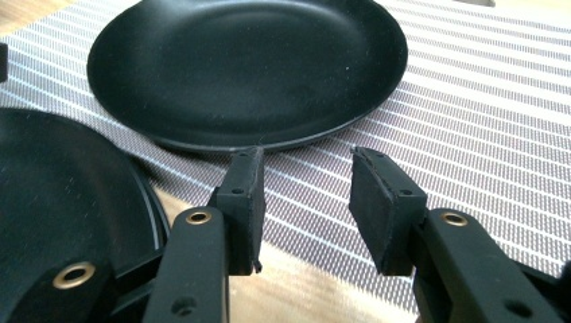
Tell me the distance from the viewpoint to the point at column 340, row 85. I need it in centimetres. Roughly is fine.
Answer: It's 19 centimetres away.
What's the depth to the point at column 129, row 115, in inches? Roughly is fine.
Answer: It's about 6 inches away.
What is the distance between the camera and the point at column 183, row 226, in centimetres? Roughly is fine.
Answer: About 7 centimetres.
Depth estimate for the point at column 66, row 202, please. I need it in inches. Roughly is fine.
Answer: About 5 inches from the camera.
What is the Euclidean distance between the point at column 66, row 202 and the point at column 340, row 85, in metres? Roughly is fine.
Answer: Straight line: 0.16 metres.
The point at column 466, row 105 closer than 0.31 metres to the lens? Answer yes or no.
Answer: yes
